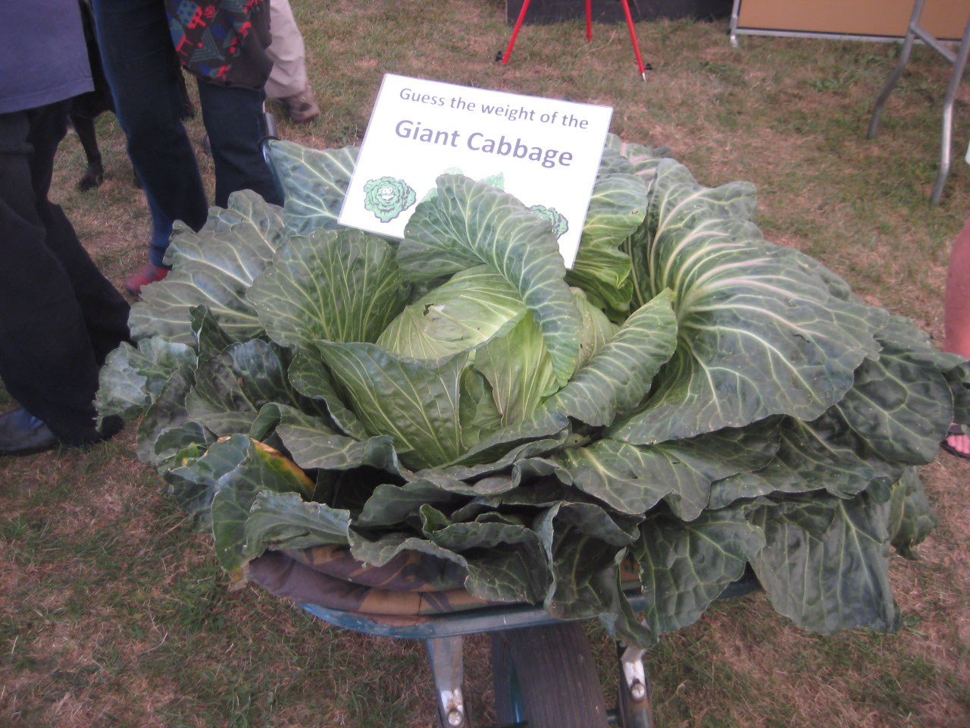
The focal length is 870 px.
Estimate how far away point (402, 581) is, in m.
0.919
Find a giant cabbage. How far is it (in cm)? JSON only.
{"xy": [546, 394], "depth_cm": 100.1}
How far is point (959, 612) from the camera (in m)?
1.656
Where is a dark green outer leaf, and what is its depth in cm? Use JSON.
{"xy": [738, 318], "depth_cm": 102.4}
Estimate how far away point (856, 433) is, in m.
1.021
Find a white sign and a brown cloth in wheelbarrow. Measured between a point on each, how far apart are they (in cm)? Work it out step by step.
White sign: at (474, 152), depth ~ 115.4 cm
Brown cloth in wheelbarrow: at (374, 583), depth ~ 91.3 cm
Difference across the image ~ 52.0 cm
Depth difference = 115.4 - 91.3 = 24.1 cm
Total distance = sqrt(difference across the image**2 + depth difference**2) = sqrt(52.0**2 + 24.1**2) = 57.3 cm
